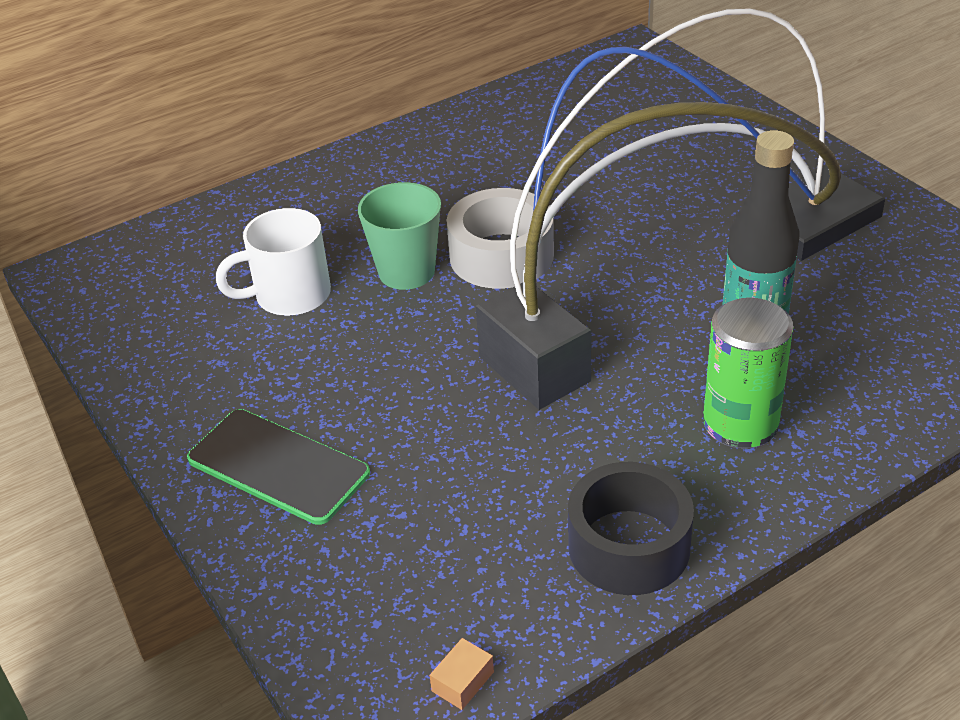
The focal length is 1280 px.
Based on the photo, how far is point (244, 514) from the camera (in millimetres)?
1086

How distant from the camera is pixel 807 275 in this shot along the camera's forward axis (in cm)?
128.5

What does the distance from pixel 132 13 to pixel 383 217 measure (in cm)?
32.5

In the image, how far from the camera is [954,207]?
4.453 feet

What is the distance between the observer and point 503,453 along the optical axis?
112.3 cm

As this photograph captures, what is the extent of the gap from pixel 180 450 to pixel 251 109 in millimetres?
460

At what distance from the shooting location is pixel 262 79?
1418 millimetres

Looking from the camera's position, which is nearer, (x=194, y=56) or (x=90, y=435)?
(x=194, y=56)

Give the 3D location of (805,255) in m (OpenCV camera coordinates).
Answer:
(0.331, -0.106, 1.299)

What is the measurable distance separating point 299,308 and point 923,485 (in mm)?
611

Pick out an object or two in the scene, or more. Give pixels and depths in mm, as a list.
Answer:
- cup [404,247]: 1256 mm
- mug [282,272]: 1245 mm

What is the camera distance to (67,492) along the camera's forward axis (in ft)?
6.860

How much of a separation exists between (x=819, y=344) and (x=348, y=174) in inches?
22.55

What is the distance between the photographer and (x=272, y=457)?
1.123 m

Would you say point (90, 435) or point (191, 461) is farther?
point (90, 435)

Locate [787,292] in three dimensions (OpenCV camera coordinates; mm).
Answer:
(273, -60, 1134)

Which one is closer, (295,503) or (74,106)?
(295,503)

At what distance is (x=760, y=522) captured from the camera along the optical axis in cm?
105.0
